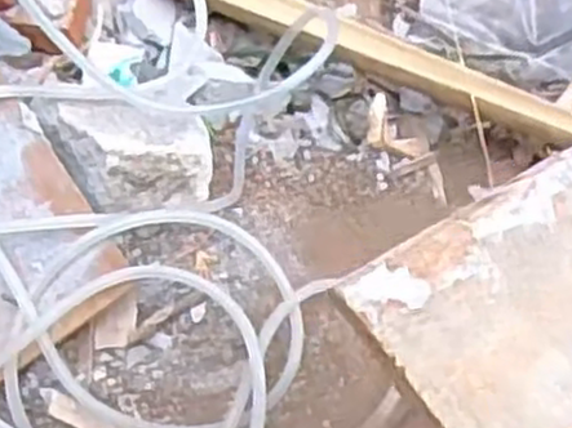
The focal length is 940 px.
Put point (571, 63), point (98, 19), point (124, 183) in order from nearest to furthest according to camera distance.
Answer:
1. point (124, 183)
2. point (98, 19)
3. point (571, 63)

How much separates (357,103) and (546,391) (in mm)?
668

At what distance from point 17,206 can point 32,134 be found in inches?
2.21

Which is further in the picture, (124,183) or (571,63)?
(571,63)

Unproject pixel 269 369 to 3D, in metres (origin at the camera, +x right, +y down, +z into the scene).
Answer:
(-0.012, 0.112, 0.666)

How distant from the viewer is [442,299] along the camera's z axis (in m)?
0.322

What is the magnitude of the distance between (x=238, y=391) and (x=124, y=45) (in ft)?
1.104

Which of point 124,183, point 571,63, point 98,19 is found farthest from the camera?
point 571,63

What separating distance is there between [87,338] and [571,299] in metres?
0.437

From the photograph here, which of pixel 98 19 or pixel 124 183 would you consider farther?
pixel 98 19

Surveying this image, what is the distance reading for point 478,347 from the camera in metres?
0.312

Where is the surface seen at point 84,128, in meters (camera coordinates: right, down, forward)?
(-0.152, -0.064, 0.710)

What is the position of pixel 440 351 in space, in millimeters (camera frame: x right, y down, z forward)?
(51, 46, 311)

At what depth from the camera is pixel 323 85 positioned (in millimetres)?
956

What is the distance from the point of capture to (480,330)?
315mm

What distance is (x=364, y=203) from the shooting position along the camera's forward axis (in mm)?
872

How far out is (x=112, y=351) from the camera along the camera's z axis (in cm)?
67.3

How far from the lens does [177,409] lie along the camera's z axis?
0.659 metres

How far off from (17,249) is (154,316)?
11.1cm

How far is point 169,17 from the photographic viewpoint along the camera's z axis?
0.881m

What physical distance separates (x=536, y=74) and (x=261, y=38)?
298 mm

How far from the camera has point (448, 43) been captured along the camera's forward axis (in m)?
1.020
